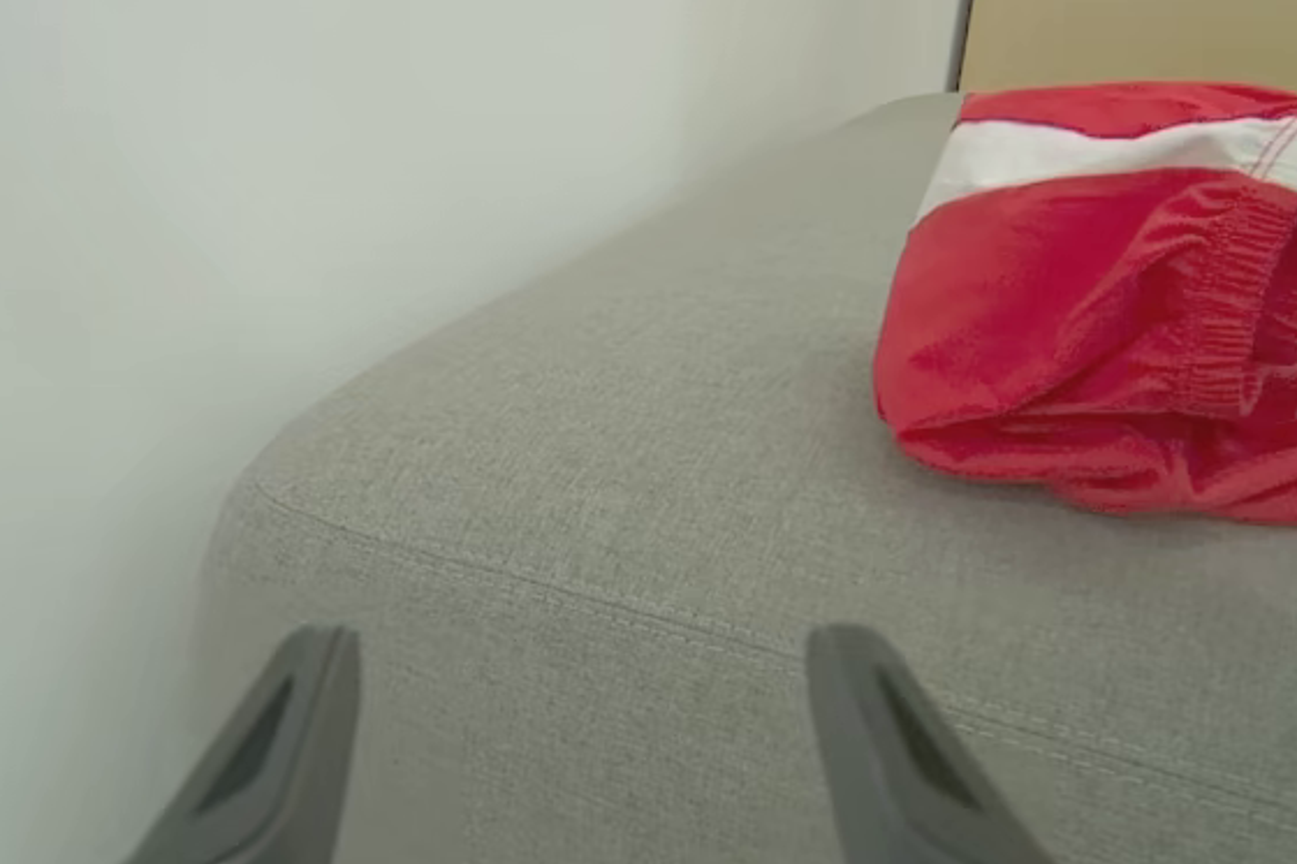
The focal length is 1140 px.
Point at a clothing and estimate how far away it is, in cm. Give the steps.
Position in the image: (1159, 313)
Edge pixels: (1162, 84), (1162, 510)
Apparent size = 510 − 84 = 426 px
Physical size ≈ 12.8 cm
Depth = focal length × physical size ÷ apparent size = 1140 × 12.8 ÷ 426 = 34.3 cm
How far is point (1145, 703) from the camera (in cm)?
31.0
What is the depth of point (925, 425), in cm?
36.2
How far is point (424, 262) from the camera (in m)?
0.706
